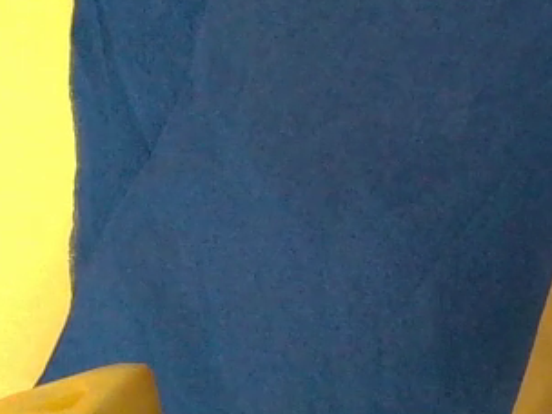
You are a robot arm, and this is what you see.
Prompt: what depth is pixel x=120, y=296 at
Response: ~15.3 centimetres

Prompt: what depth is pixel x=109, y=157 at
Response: ~15.9 centimetres

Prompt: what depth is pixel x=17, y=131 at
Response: ~17.2 centimetres

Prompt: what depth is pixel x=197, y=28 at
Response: ~14.1 centimetres

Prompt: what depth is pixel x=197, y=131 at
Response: ~14.1 centimetres

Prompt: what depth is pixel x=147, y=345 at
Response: ~15.0 centimetres

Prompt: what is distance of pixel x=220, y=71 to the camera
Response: ~13.6 centimetres

